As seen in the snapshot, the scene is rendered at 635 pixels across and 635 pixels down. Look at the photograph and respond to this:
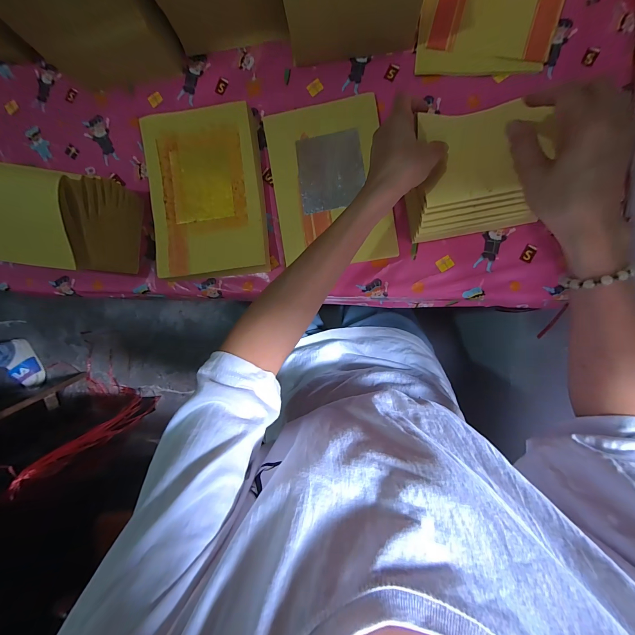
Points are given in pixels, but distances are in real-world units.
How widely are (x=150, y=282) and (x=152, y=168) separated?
0.544 ft

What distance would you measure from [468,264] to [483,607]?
14.00 inches

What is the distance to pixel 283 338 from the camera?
0.932ft

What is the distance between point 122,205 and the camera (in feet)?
1.356

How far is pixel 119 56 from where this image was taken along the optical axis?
39.6 centimetres

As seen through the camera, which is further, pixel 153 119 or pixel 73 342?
pixel 73 342

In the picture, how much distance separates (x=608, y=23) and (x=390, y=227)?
368mm

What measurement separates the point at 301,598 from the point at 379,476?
97 millimetres

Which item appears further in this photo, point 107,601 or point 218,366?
point 218,366

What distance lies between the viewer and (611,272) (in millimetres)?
241

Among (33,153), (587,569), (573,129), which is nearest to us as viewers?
(587,569)

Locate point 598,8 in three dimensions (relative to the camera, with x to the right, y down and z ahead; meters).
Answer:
(0.358, -0.394, 0.371)

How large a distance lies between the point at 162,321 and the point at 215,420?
117.9 cm

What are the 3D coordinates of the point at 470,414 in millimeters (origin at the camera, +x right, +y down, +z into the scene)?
(415, 264, 790)

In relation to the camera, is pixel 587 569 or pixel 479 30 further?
pixel 479 30

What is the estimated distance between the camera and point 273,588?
16.0 centimetres

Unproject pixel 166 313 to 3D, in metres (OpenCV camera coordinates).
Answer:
(-0.640, -0.017, 1.234)

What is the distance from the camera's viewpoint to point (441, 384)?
0.523m

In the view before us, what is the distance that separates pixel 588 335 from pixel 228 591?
0.358m

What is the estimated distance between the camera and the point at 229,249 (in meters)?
0.414

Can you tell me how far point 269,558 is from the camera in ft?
0.585

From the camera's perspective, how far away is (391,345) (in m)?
0.554

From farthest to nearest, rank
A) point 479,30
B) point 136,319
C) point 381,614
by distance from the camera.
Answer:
1. point 136,319
2. point 479,30
3. point 381,614
